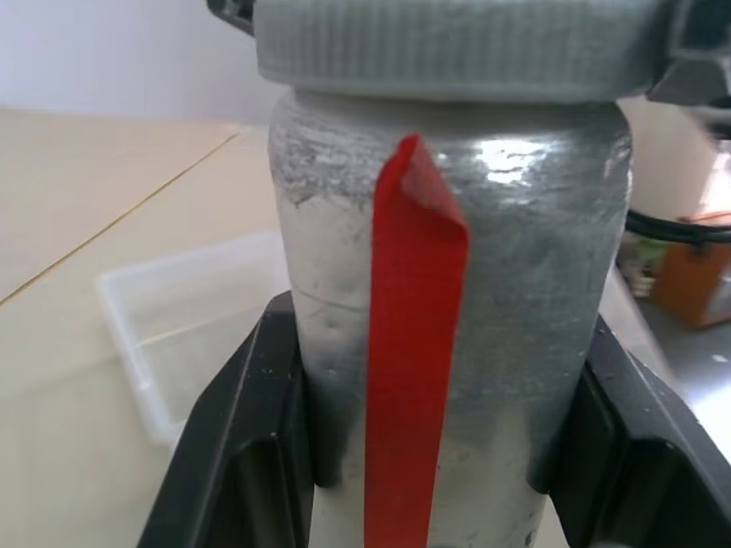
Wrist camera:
In this image, the depth of pixel x=492, y=408 is roughly 60 millimetres.
The silver-grey jar @ x=451, y=332 appears at a camera distance of 56 millimetres.
Relative to the camera, pixel x=392, y=497 sits at a depth of 66 millimetres.
The image puts pixel x=572, y=536 at a depth of 68 millimetres.
